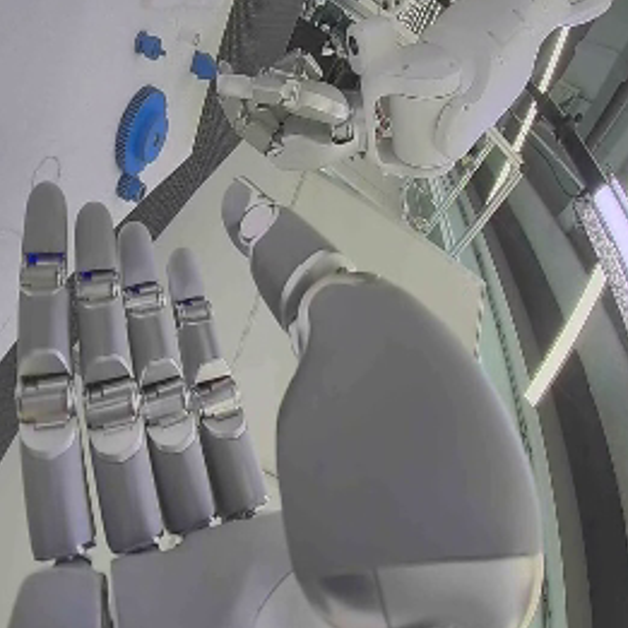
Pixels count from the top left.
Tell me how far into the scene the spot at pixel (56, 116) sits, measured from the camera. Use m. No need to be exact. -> 0.13 m or so.
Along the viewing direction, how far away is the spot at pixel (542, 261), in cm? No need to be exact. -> Looks like 224 cm.
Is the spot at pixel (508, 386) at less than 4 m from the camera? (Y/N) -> Y.
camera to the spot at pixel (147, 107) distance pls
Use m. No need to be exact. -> That's 0.21 m.
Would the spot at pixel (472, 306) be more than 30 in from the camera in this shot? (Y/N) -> Y.
